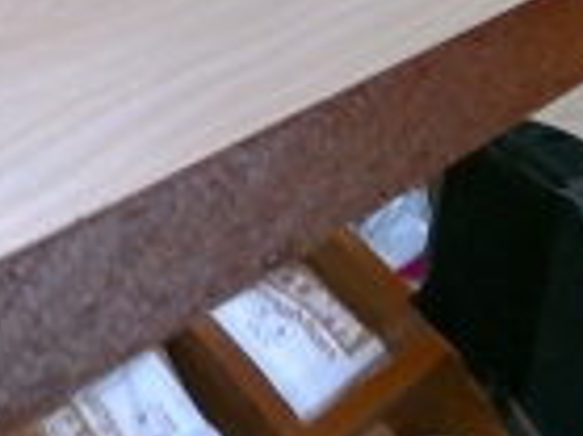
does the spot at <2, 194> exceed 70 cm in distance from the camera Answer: no
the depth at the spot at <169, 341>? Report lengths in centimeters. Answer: 27.2 cm
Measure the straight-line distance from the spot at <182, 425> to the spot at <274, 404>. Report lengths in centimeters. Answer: 2.6 cm
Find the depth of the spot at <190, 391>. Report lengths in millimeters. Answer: 274 mm
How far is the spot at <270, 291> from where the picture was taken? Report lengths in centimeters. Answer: 29.8 cm
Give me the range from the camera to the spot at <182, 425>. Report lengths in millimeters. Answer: 263 mm
